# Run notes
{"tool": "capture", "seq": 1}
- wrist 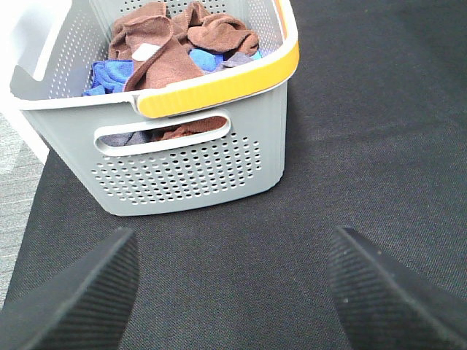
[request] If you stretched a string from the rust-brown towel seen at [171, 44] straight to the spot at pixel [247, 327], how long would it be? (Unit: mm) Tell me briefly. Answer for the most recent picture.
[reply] Somewhere around 348 mm.
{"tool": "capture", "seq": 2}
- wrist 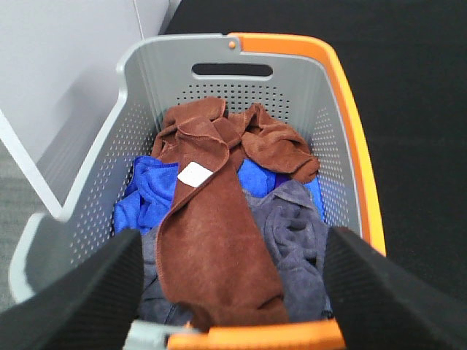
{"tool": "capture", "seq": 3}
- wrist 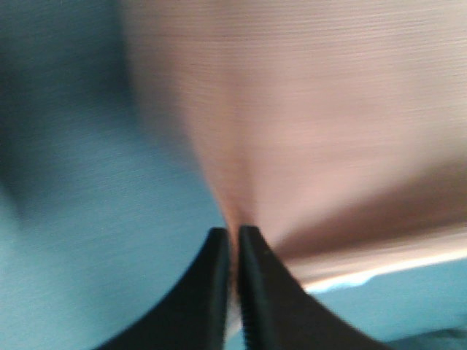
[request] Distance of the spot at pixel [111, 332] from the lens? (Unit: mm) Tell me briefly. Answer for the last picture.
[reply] 228 mm or so.
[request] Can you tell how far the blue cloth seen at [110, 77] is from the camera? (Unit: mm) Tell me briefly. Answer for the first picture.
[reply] Around 492 mm.
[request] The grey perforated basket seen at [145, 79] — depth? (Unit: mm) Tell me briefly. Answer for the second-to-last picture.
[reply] Somewhere near 491 mm.
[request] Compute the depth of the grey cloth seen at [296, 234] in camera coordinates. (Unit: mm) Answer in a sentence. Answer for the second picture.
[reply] I'd estimate 392 mm.
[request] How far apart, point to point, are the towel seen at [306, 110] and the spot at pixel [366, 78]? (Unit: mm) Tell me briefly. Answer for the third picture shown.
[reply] Around 27 mm, point to point.
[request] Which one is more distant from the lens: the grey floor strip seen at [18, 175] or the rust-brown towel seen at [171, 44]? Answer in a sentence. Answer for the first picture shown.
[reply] The farther one is the grey floor strip.
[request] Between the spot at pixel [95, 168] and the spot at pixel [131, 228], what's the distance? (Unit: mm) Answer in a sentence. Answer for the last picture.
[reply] They're about 38 mm apart.
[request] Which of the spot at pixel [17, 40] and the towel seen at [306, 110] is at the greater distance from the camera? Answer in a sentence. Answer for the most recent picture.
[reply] The farther one is the towel seen at [306, 110].
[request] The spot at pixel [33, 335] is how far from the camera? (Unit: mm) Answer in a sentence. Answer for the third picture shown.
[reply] It's roughly 223 mm from the lens.
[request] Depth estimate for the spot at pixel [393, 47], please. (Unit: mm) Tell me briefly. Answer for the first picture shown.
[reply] About 580 mm.
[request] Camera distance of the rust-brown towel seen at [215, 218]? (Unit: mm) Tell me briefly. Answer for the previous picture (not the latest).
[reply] Roughly 372 mm from the viewpoint.
